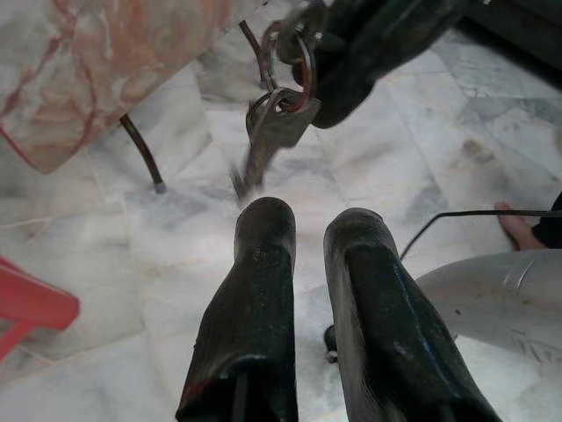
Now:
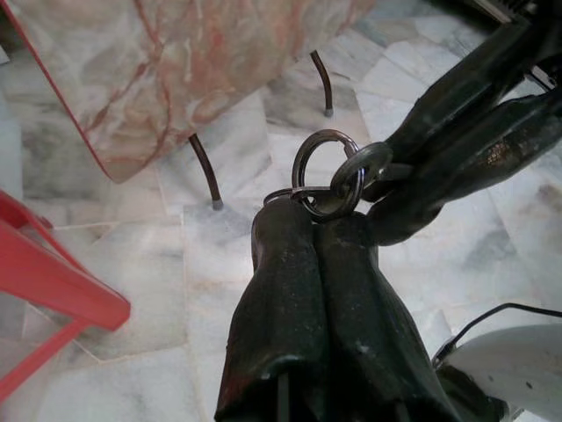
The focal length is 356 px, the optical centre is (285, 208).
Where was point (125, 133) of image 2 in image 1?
[45, 117]
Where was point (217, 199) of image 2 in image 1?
[159, 182]
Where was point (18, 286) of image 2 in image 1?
out of view
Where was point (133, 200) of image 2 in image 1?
[67, 191]
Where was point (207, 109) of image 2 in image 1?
[136, 87]
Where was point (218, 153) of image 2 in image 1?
[154, 134]
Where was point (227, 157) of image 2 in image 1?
[165, 138]
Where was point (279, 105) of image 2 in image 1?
[213, 81]
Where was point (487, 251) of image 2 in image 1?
[423, 206]
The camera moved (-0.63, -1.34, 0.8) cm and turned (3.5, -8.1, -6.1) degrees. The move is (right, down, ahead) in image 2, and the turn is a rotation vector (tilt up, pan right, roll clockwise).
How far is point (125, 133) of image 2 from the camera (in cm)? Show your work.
Match in image 1: (45, 117)
Lens distortion: small
Without the rotation = (45, 117) rotated by (-3.5, 8.1, 6.1) degrees = (124, 126)
Shift in y = 126 - 133 = -7 px, too small to triangulate
Depth by eye ≈ 59.3 cm
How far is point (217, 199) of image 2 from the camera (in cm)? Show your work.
Match in image 1: (159, 182)
Lens distortion: small
Without the rotation = (159, 182) rotated by (-3.5, 8.1, 6.1) degrees = (216, 194)
Shift in y = 194 - 199 = -5 px, too small to triangulate
Depth by eye ≈ 90.1 cm
